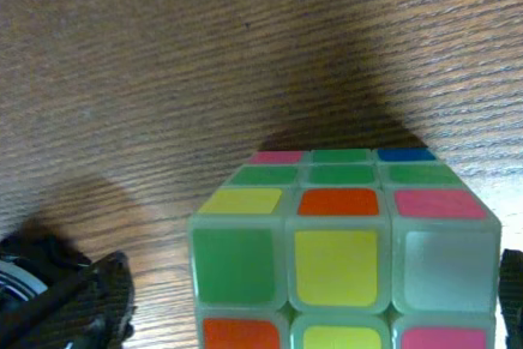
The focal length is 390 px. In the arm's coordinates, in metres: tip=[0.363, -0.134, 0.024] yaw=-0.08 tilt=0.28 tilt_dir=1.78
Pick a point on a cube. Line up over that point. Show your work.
Cube: at (338, 222)
Where the gripper would land: (303, 274)
Offset right in the image ≈ 0.007 m
Offset up in the image ≈ 0.023 m
Image right, in the arm's axes = (cos(yaw), sin(yaw)) = (cos(-0.08), sin(-0.08)) = (0.997, -0.080)
Image up, in the arm's axes = (-sin(yaw), cos(yaw)) = (0.080, 0.997)
Move = offset right × image right + offset up × image up = 0.007 × (0.997, -0.080) + 0.023 × (0.080, 0.997) = (0.009, 0.022) m
Target = tip + move = (0.363, -0.134) + (0.009, 0.022) = (0.372, -0.112) m
Distance to move = √(0.009² + 0.022²) = 0.024 m
Lined up to begin with (within 0.02 m)? 0.024 ≥ 0.02, so no
